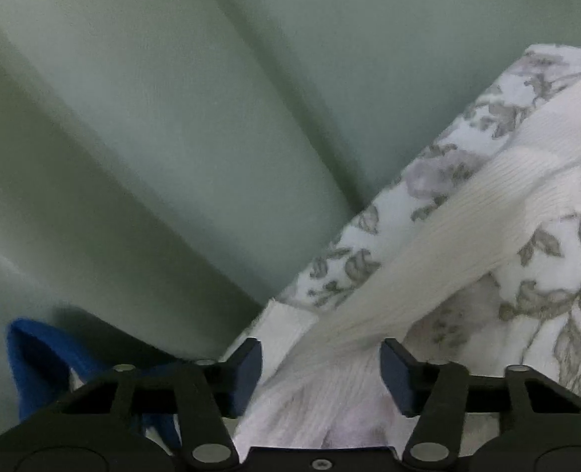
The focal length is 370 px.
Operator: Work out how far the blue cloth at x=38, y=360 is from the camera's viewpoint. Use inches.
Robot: Depth: 11.8 inches.
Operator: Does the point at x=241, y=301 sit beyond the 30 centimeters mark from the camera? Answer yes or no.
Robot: Yes
